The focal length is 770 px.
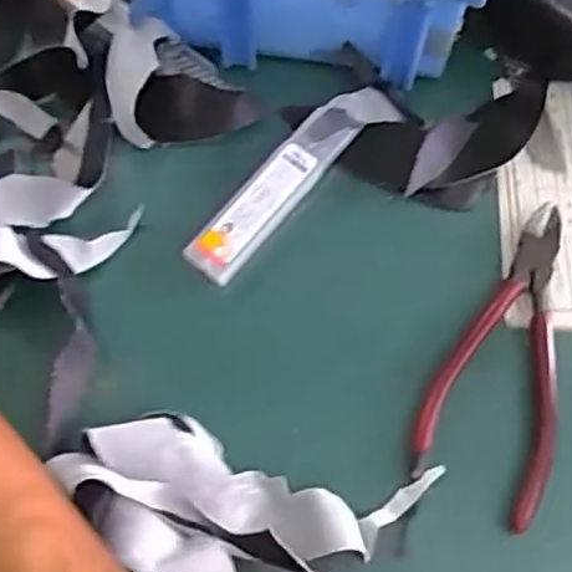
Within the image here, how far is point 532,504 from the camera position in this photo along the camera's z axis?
0.334m

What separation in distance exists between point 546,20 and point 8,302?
322 mm

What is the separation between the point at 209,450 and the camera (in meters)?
0.338

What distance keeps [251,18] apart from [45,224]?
0.495 ft

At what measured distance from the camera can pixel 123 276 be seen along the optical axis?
384 mm

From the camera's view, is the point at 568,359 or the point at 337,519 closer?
the point at 337,519

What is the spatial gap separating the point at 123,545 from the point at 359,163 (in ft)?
0.725

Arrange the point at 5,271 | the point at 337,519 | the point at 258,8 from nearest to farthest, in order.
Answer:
the point at 337,519 → the point at 5,271 → the point at 258,8

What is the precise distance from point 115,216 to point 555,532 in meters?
0.283

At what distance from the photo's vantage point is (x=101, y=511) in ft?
1.071

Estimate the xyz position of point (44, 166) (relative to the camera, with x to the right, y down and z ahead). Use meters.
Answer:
(-0.126, -0.062, 0.407)

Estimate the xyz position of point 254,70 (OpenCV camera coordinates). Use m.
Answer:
(-0.018, -0.122, 0.436)

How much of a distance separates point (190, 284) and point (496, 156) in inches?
6.94

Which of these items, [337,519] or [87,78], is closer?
[337,519]

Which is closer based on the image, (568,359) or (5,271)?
(5,271)

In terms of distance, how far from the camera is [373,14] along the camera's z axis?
1.263ft

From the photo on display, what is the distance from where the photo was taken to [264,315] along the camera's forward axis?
38.9 cm

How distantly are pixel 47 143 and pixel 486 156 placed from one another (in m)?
0.231

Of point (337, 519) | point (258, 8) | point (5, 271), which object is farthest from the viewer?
point (258, 8)

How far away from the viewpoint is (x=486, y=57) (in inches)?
17.43

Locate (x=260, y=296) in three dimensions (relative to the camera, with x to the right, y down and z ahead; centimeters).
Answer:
(-1.3, 0.5, 39.2)

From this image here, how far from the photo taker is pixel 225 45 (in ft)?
1.414

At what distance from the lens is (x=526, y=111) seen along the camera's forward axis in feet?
1.384
